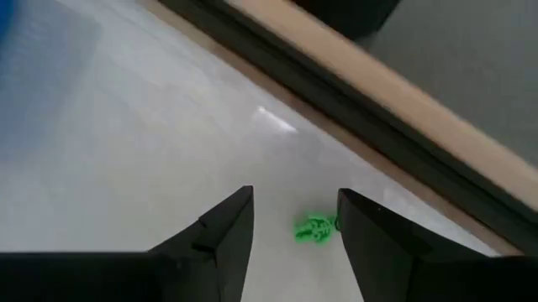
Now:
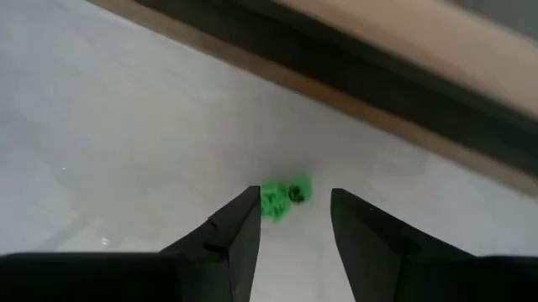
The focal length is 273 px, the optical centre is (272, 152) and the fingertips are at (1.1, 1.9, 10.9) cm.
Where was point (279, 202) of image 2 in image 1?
[325, 228]
